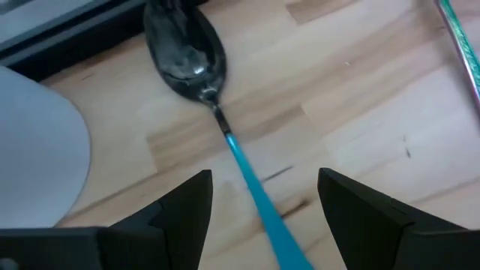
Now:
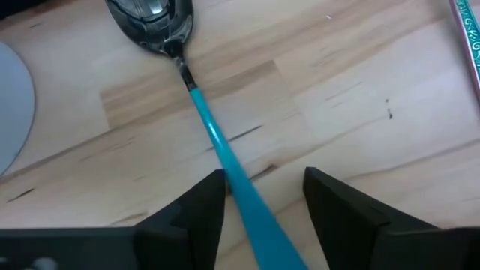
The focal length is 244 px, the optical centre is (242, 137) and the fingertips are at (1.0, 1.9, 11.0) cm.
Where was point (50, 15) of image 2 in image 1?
[100, 67]
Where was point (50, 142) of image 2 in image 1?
[107, 182]
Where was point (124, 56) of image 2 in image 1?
[166, 104]
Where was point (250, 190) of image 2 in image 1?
[278, 222]
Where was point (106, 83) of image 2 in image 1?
[152, 129]
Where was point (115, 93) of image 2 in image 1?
[161, 138]
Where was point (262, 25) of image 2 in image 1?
[288, 74]
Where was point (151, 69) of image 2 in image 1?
[191, 115]
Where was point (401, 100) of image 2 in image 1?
[418, 139]
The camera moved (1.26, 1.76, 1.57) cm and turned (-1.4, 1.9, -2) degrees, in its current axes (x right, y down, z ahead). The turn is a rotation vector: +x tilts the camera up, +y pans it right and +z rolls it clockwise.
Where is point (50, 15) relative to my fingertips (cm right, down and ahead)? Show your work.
In image 1: (100, 67)
Lens distortion: small
Corrected for the turn = (100, 67) rotated by (1.4, -1.9, 2) degrees = (91, 54)
Parallax in x = 91 − 50 = 41 px
Pixels from centre = 91 − 242 = -151 px
Depth = (focal length × move right − pixels from centre × move ahead) ÷ parallax = (244 × 1.26 − (-151) × 1.57) ÷ 41 = (307.44 − (-237.07)) ÷ 41 = 544.51 ÷ 41 = 13.3 cm
Right of the camera ≈ -10.6 cm
Down from the camera ≈ -6.8 cm
Offset = (right, down, depth) − fingertips = (-10.6, -6.8, 13.3) − (1.0, 1.9, 11.0) = (-11.6, -8.7, 2.3) cm
Would closing now pinch that exact spot? no
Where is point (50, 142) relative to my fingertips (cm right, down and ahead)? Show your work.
In image 1: (107, 182)
Lens distortion: small
Corrected for the turn = (107, 182) rotated by (1.4, -1.9, 2) degrees = (95, 172)
Parallax in x = 95 − 50 = 45 px
Pixels from centre = 95 − 242 = -147 px
Depth = (focal length × move right − pixels from centre × move ahead) ÷ parallax = (244 × 1.26 − (-147) × 1.57) ÷ 45 = (307.44 − (-230.79)) ÷ 45 = 538.23 ÷ 45 = 12.0 cm
Right of the camera ≈ -9.6 cm
Down from the camera ≈ 0.2 cm
Offset = (right, down, depth) − fingertips = (-9.6, 0.2, 12.0) − (1.0, 1.9, 11.0) = (-10.6, -1.7, 1.0) cm
Would closing now pinch that exact spot? no
